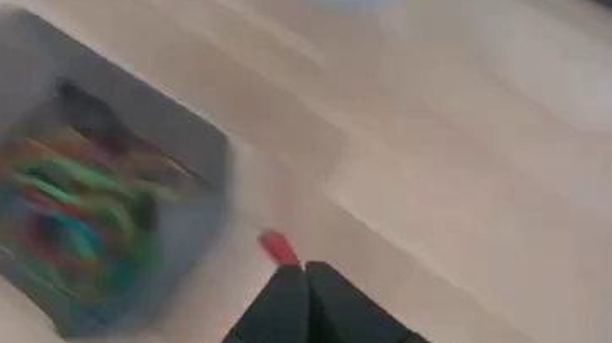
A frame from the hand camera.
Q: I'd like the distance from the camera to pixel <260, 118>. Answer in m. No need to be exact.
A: 0.40 m
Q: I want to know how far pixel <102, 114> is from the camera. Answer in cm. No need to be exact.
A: 38 cm
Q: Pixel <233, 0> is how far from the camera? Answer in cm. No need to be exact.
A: 44 cm
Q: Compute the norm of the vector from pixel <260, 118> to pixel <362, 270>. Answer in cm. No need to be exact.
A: 13 cm
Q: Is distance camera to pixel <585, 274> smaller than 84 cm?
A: yes
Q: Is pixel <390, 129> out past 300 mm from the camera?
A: yes
